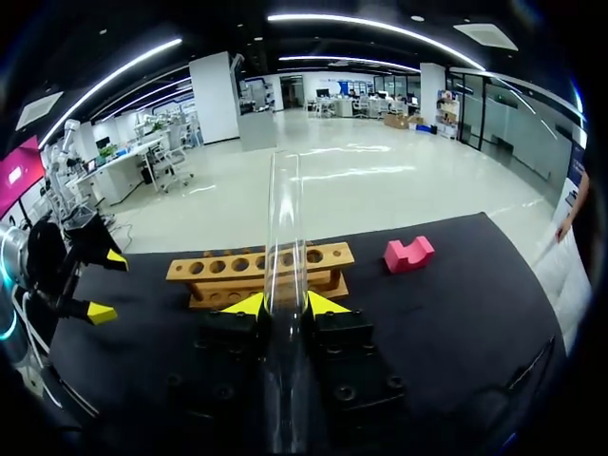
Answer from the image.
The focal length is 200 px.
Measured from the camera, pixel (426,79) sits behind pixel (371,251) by 3.48 metres.
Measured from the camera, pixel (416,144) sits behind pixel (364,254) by 3.18 metres.
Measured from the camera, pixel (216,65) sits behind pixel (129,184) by 0.57 metres.
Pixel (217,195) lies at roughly 2.32 metres from the camera.
